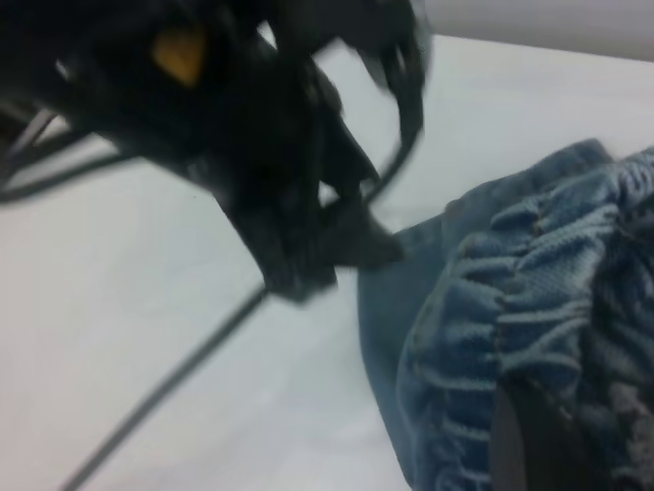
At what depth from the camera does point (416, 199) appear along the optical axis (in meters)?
0.444

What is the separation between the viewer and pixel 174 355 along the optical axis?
20.66 inches

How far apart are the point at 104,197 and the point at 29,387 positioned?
0.210 m

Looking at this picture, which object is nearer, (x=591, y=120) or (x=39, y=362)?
(x=591, y=120)

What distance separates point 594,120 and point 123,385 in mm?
422

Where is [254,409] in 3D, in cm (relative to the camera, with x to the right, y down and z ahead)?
(-5.0, 12.0, 46.9)

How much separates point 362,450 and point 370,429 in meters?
0.015

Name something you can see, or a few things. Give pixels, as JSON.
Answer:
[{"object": "waistband", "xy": [531, 306]}]

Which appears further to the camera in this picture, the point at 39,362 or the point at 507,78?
the point at 39,362

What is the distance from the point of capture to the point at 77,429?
1.796 ft

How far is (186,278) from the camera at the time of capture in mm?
553

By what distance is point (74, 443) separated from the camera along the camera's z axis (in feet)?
1.778

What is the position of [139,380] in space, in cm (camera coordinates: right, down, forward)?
(-15.5, 11.0, 53.2)

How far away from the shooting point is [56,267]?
0.674 metres

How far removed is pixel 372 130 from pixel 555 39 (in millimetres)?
148

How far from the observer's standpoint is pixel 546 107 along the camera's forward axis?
1.377ft

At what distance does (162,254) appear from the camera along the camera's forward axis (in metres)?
0.584
